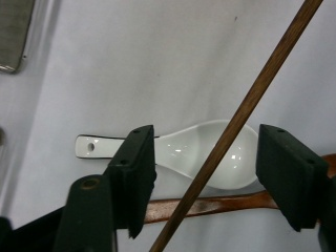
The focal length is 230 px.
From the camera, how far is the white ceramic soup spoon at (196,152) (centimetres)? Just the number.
14.9
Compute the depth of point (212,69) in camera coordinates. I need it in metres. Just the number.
0.159
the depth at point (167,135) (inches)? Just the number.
6.4
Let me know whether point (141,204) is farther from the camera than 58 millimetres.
yep
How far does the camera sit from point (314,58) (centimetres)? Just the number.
14.2
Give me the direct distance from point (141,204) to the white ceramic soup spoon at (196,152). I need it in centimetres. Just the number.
7.9
